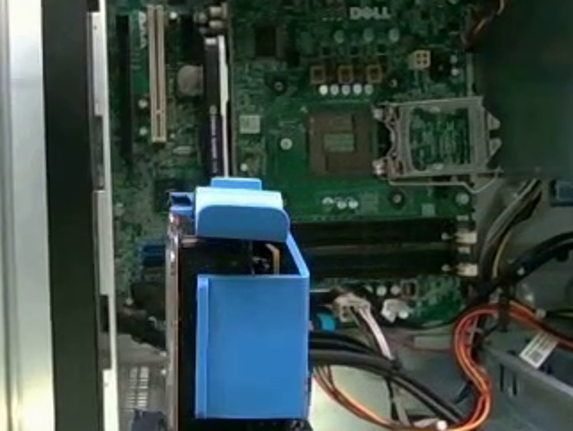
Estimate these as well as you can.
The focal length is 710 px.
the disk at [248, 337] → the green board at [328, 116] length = 34 cm
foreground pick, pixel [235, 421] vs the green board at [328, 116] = pixel [235, 421]
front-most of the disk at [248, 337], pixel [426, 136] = the disk at [248, 337]
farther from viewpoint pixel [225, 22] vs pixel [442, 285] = pixel [442, 285]
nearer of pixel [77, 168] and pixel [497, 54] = pixel [77, 168]
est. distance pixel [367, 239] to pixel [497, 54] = 14 cm
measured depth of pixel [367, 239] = 47 cm
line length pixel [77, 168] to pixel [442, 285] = 28 cm
